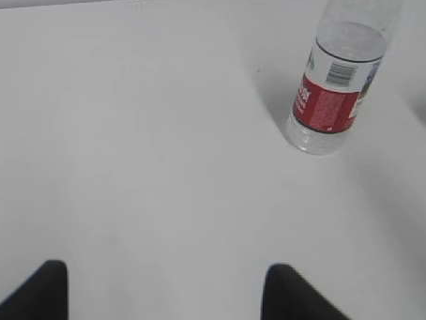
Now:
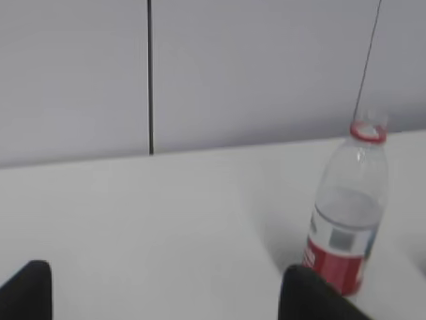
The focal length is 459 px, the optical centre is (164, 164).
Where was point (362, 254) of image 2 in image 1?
[360, 89]
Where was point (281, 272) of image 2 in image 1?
[273, 118]
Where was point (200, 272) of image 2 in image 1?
[189, 119]
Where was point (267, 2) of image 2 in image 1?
out of view
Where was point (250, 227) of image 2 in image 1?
[242, 74]
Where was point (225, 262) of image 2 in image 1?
[215, 109]
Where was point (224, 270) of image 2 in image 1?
[214, 117]
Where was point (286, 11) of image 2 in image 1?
out of view
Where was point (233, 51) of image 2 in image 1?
out of view
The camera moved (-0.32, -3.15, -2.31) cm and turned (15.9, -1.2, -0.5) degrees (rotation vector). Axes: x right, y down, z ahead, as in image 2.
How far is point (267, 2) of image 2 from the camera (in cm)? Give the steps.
In image 1: out of view, so can't triangulate
Estimated depth ≈ 64.0 cm
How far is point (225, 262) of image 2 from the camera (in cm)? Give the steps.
In image 1: (215, 109)
Lens distortion: small
Corrected for the turn = (215, 109) rotated by (-15.9, 1.2, 0.5) degrees = (225, 238)
Shift in y = 238 − 262 = -24 px
Pixels from centre = 238 − 164 = 74 px
Depth = (focal length × move down − pixels from centre × move ahead) ÷ shift = (459 × (-3.15) − 74 × (-2.31)) ÷ (-24) = (-1445.85 − (-170.94)) ÷ (-24) = -1274.91 ÷ (-24) = 53.1 cm
